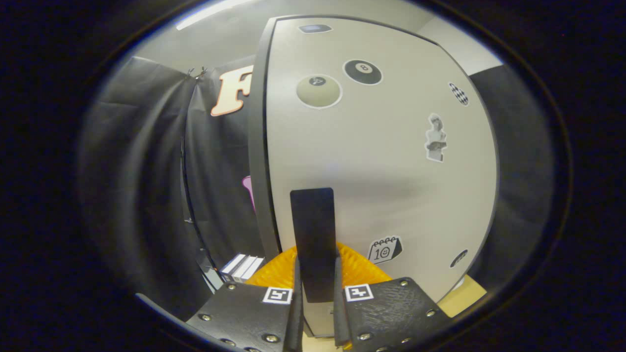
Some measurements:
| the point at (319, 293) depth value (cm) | 11 |
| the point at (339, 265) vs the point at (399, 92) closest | point at (339, 265) |
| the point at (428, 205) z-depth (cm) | 16 |
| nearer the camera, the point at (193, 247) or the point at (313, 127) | point at (313, 127) |
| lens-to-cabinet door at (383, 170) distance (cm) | 16 |
